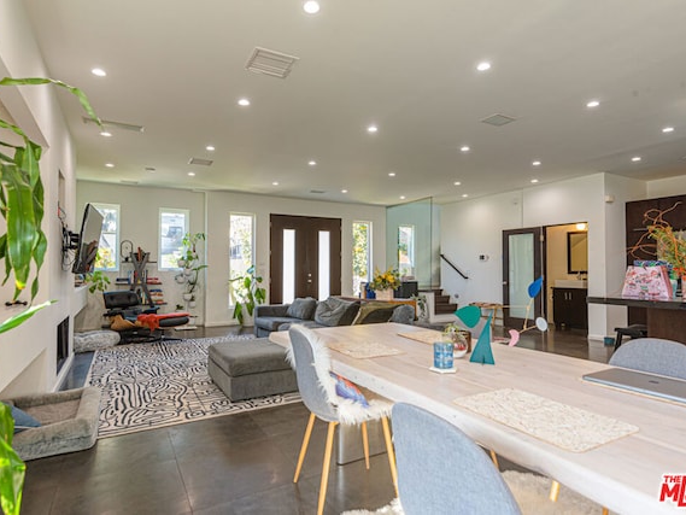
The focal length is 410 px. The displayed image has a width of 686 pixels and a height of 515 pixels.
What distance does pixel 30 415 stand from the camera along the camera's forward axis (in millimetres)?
2955

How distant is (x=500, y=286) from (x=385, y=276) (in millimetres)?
3427

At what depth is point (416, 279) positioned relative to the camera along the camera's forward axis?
10.2m

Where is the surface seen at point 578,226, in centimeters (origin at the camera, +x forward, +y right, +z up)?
(889, 496, 66)

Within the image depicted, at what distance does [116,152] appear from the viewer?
5.80 m

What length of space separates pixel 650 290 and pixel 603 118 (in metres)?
2.19

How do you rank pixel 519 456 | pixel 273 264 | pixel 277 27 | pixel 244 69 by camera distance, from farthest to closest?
1. pixel 273 264
2. pixel 244 69
3. pixel 277 27
4. pixel 519 456

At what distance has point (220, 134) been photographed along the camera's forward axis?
199 inches

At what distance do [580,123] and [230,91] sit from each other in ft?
12.6

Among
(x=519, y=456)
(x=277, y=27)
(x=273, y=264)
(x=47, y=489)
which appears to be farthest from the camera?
(x=273, y=264)

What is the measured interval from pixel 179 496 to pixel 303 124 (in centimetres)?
382

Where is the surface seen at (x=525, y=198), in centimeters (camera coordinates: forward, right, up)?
(845, 367, 119)

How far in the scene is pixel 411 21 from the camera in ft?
9.01

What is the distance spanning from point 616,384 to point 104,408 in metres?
3.72

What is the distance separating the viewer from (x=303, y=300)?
21.6 ft

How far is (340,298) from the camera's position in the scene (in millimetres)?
6604

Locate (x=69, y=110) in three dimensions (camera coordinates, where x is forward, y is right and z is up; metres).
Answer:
(4.28, -2.90, 1.56)

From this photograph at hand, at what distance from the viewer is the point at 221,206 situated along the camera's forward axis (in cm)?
868

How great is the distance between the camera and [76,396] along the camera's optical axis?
130 inches

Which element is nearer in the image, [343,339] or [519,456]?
[519,456]

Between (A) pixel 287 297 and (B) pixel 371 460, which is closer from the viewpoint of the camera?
(B) pixel 371 460

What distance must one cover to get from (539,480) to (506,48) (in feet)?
9.51

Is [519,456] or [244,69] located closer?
[519,456]
